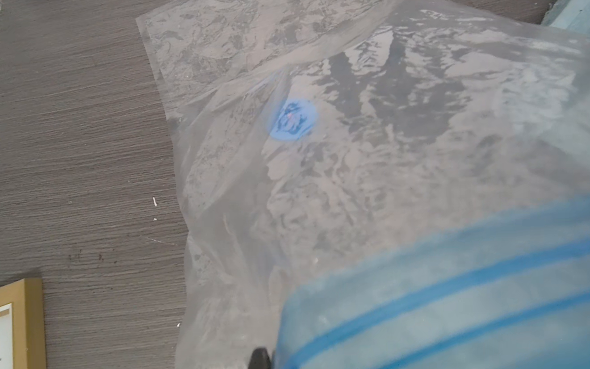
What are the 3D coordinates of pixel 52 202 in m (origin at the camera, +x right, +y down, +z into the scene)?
(-0.272, 0.018, 0.310)

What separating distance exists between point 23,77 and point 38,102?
0.051 metres

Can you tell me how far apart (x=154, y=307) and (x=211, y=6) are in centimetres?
33.0

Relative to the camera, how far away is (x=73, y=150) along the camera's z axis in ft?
1.077

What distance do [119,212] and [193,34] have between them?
0.215 m

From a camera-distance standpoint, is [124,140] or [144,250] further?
[124,140]

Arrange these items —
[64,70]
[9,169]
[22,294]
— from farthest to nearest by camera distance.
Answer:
[64,70] > [9,169] > [22,294]

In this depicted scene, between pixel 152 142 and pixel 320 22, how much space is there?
22.4 centimetres

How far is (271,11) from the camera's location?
35.4 centimetres

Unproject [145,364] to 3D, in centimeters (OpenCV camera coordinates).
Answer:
(-13.8, 15.5, 25.7)

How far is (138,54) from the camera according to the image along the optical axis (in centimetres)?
36.2

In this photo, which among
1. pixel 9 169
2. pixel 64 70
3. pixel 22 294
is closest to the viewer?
pixel 22 294

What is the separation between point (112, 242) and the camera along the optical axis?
0.962ft

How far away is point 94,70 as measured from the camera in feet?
1.186

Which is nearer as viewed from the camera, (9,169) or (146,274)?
(146,274)

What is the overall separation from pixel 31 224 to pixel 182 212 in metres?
0.178

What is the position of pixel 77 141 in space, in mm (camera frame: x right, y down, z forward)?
(-257, -48, 332)

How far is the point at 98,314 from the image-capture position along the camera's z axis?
27.2 cm

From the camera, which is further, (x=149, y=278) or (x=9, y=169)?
(x=9, y=169)

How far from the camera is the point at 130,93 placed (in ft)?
1.135

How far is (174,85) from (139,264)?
0.630 ft

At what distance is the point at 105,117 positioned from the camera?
1.111ft

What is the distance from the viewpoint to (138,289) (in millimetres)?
278
